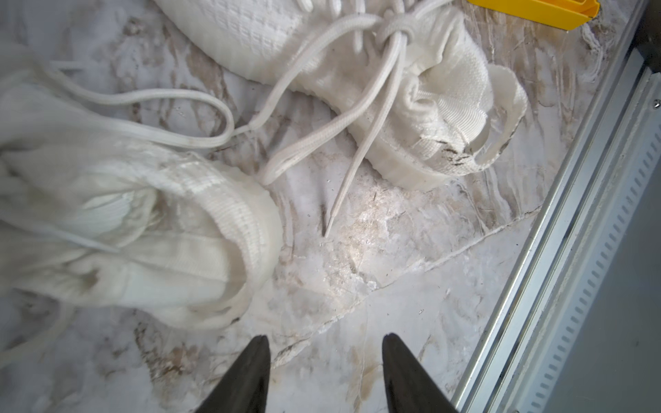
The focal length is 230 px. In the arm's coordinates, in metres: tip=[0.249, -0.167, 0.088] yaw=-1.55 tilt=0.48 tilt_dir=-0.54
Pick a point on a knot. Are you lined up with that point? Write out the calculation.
Knot: at (400, 22)
Going straight down, the gripper lands at: (298, 280)
Offset right in the image ≈ 0.034 m
Offset up in the image ≈ 0.125 m
Image right, in the arm's axes = (cos(yaw), sin(yaw)) = (cos(-1.55), sin(-1.55)) = (0.021, -1.000)
Image up, in the arm's axes = (-sin(yaw), cos(yaw)) = (1.000, 0.021)
Move = offset right × image right + offset up × image up = 0.034 × (0.021, -1.000) + 0.125 × (1.000, 0.021) = (0.126, -0.031) m
Goal = tip + move = (0.249, -0.167) + (0.126, -0.031) = (0.375, -0.198) m
Length of the move = √(0.126² + (-0.031)²) = 0.130 m
Lined up (within 0.02 m)? 0.130 ≥ 0.02, so no
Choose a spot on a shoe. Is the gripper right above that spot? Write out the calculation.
Shoe: at (134, 224)
Going straight down, the gripper lands at: (298, 280)
Offset right in the image ≈ -0.069 m
Offset up in the image ≈ 0.048 m
Image right, in the arm's axes = (cos(yaw), sin(yaw)) = (cos(-1.55), sin(-1.55)) = (0.021, -1.000)
Image up, in the arm's axes = (-sin(yaw), cos(yaw)) = (1.000, 0.021)
Move = offset right × image right + offset up × image up = -0.069 × (0.021, -1.000) + 0.048 × (1.000, 0.021) = (0.047, 0.070) m
Goal = tip + move = (0.249, -0.167) + (0.047, 0.070) = (0.296, -0.097) m
Length of the move = √(0.047² + 0.070²) = 0.084 m
Lined up (within 0.02 m)? 0.084 ≥ 0.02, so no
